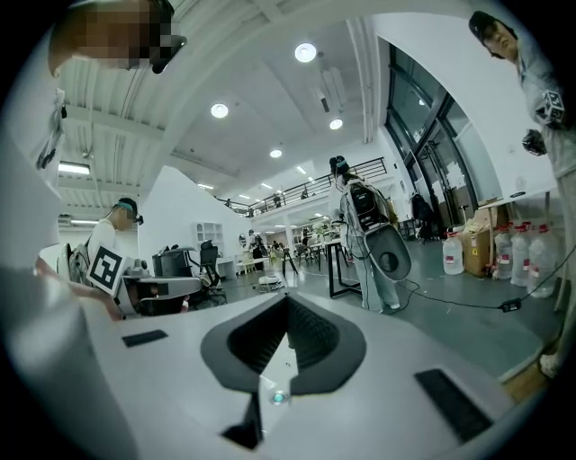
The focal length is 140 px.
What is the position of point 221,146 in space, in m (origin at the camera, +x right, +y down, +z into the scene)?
(-2.953, -3.542, 5.142)

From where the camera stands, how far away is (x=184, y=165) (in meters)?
5.269

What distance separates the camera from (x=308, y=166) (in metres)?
7.097

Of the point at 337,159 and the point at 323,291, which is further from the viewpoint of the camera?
the point at 323,291

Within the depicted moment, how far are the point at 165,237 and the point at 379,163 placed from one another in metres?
7.810

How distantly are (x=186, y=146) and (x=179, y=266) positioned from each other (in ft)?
17.085

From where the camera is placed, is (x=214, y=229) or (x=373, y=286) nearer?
(x=373, y=286)

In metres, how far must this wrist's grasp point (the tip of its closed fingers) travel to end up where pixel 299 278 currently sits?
2.956

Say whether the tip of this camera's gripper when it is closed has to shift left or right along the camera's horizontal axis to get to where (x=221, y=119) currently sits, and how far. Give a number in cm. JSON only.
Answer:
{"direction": "left", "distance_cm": 240.7}

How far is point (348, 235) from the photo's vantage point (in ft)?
3.653

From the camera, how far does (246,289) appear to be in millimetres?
2672

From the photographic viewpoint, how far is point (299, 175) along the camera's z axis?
725.0 centimetres

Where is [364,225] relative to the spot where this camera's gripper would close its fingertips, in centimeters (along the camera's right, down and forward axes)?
(62.7, -5.9, 90.9)

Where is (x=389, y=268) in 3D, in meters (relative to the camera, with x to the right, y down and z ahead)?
(0.788, 0.326, 0.895)

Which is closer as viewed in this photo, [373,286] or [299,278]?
[373,286]

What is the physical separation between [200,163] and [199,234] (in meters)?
4.204

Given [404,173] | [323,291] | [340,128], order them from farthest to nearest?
1. [340,128]
2. [404,173]
3. [323,291]

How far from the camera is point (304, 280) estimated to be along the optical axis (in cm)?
263.3

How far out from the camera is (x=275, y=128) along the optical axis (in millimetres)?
4966

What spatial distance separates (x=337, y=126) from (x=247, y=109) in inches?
132.58

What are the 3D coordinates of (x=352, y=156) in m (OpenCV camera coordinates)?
(2.956, -3.251, 5.546)

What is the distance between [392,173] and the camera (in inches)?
172.25

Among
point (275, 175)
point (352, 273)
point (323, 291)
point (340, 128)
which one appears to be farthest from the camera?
point (275, 175)

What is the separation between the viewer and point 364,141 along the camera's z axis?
526.0 centimetres

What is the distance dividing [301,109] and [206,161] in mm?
4888

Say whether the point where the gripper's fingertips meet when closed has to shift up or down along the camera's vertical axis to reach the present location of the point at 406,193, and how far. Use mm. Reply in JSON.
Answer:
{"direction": "up", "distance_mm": 1199}

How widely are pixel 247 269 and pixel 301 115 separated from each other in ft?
20.846
